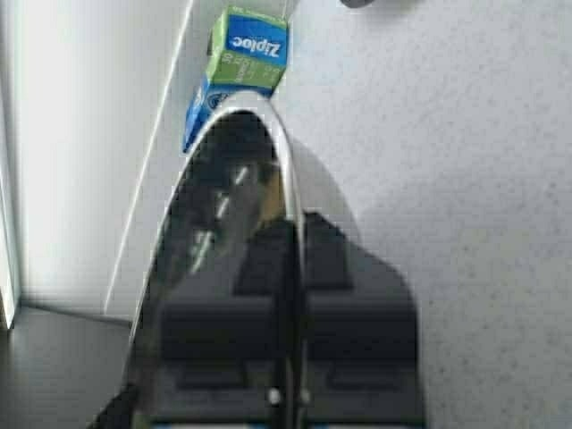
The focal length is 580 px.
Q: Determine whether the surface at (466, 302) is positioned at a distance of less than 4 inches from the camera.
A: no
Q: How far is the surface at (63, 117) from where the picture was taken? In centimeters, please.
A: Looks like 76.3 centimeters.
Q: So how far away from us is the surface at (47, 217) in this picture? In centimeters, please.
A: It's roughly 97.5 centimeters from the lens.
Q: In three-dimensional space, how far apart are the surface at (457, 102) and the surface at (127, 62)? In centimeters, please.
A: About 53.2 centimeters.
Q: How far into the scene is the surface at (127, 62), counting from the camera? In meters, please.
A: 0.677 meters or so.
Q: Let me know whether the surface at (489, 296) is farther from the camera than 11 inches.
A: no
